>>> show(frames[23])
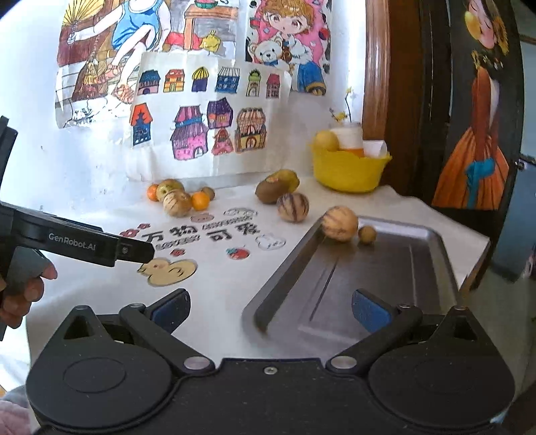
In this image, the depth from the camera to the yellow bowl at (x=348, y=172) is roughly 514 millimetres.
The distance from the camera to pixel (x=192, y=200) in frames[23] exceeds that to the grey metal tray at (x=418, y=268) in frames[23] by 139 millimetres.
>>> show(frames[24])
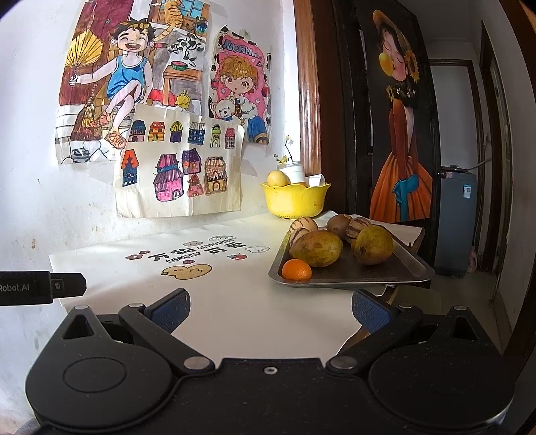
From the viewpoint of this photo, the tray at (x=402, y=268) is 304 millimetres away.
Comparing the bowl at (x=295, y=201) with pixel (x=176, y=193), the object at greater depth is the bowl at (x=295, y=201).
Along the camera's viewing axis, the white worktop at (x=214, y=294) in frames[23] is 244 millimetres out.
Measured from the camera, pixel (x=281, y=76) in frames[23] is 504 millimetres away.
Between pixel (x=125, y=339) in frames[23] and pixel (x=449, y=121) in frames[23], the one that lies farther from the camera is pixel (x=449, y=121) in frames[23].
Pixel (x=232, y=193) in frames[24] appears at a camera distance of 703 millimetres.
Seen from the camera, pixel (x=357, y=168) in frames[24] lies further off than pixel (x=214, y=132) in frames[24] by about 343 millimetres.
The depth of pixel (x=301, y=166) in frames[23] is 651 millimetres.
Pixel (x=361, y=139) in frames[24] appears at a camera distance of 951 millimetres.
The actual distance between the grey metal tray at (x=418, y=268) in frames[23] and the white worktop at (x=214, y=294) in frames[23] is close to 252 millimetres.
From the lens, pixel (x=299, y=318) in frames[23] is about 218 millimetres away.
